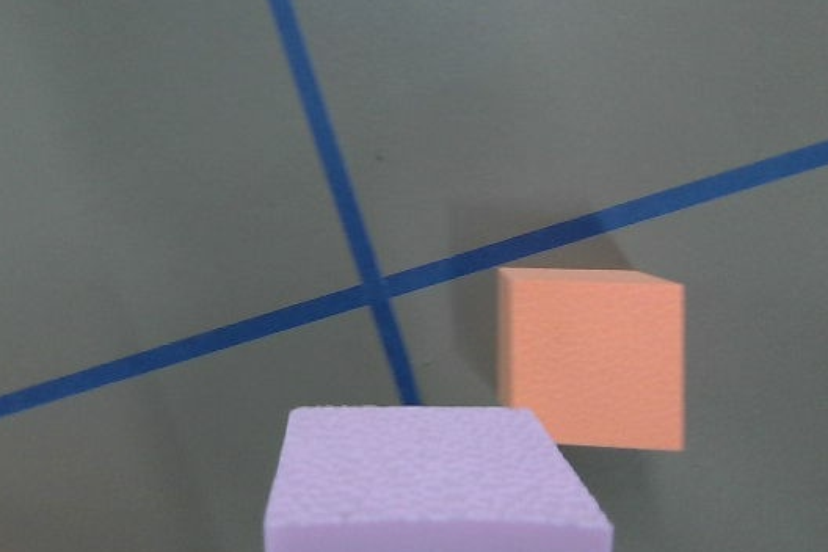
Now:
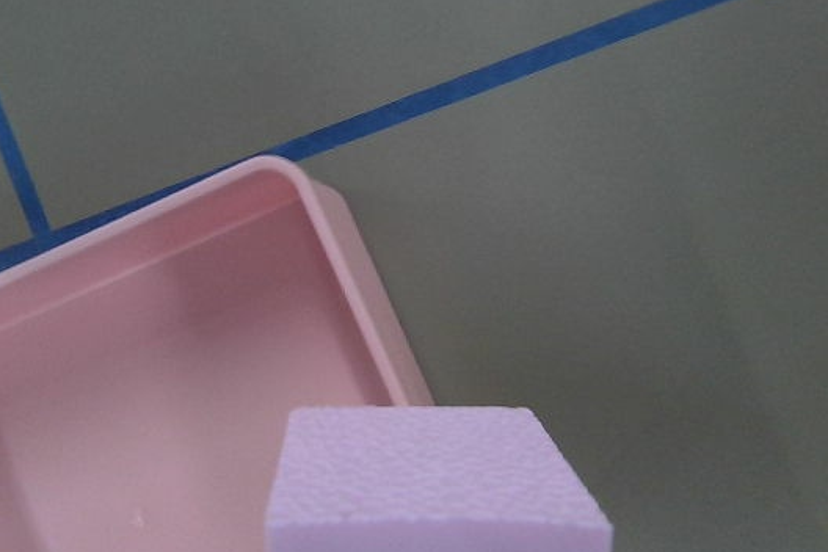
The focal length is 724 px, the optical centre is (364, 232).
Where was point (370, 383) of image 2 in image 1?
out of view
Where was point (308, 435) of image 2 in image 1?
moved
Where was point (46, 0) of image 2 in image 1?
out of view
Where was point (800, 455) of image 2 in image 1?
out of view
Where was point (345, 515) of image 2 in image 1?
moved
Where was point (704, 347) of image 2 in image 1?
out of view
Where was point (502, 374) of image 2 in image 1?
out of view
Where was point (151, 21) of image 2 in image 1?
out of view
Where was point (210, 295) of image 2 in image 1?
out of view
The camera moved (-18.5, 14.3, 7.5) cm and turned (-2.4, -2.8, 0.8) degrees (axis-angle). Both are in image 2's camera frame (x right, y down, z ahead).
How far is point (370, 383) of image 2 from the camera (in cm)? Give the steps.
In image 1: out of view, so can't triangulate
Depth by eye ~ 31.5 cm
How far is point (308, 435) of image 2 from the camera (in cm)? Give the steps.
In image 1: it moved, so can't triangulate
Depth by eye ~ 12.9 cm
